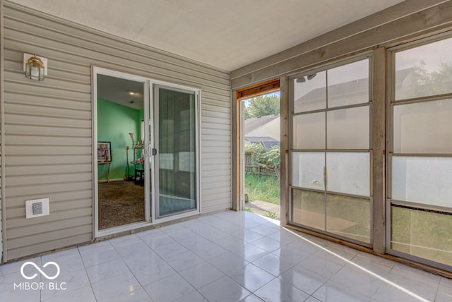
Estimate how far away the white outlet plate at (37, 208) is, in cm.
229.2
